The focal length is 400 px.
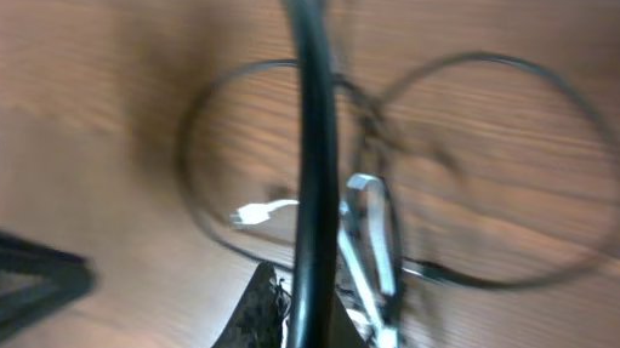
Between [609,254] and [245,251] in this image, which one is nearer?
[609,254]

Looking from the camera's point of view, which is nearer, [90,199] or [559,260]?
[559,260]

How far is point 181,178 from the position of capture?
38.0cm

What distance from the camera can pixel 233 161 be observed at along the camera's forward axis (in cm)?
36.4

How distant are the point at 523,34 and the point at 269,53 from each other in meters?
0.21

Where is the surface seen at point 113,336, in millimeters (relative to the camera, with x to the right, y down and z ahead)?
(-198, 163, 389)

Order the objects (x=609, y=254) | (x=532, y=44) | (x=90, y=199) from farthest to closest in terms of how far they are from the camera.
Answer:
(x=90, y=199) > (x=532, y=44) > (x=609, y=254)

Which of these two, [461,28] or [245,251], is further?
[245,251]

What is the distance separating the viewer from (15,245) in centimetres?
23.9

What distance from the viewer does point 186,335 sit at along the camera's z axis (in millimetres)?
364

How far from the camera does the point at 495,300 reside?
0.29 metres

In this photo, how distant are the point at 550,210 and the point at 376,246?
4.88 inches

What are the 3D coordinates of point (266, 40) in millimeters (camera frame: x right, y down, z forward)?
(-41, -126, 364)

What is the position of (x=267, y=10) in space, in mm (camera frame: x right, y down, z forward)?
(-41, -156, 366)

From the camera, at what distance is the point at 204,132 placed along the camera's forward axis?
0.38 metres

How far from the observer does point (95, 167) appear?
1.359ft

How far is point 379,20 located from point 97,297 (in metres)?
0.39

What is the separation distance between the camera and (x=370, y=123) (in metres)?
0.33

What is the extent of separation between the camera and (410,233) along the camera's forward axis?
313mm

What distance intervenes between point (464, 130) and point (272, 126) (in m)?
0.16

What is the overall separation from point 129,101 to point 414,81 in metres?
0.29

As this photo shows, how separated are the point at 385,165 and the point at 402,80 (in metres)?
0.07

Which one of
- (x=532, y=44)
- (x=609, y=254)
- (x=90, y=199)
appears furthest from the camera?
(x=90, y=199)
